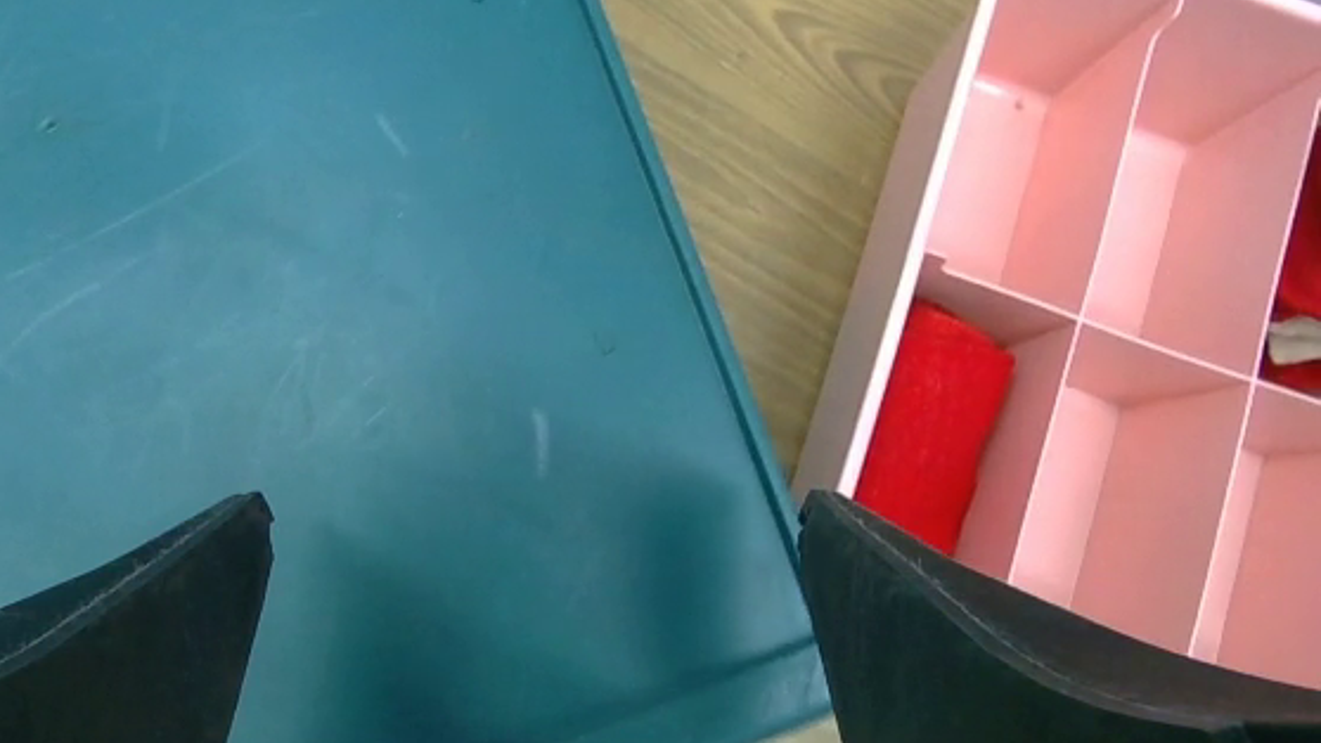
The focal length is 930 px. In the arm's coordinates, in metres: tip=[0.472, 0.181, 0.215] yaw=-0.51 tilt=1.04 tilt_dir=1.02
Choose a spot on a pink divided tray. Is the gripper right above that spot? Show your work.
Pink divided tray: pixel (1092, 185)
Where the gripper would land: (529, 522)
Offset right in the picture ≈ 0.191 m
Offset up in the picture ≈ 0.113 m
Picture right, in the arm's axes = (cos(yaw), sin(yaw)) = (cos(-0.51), sin(-0.51)) = (0.873, -0.488)
Picture up, in the arm's axes = (-sin(yaw), cos(yaw)) = (0.488, 0.873)
Move = offset right · picture right + offset up · picture up = 0.191 · (0.873, -0.488) + 0.113 · (0.488, 0.873) = (0.222, 0.005) m
Goal = tip + move = (0.472, 0.181) + (0.222, 0.005) = (0.694, 0.186) m
Distance to move = √(0.222² + 0.005²) = 0.222 m
Lined up (within 0.02 m)? 0.222 ≥ 0.02, so no
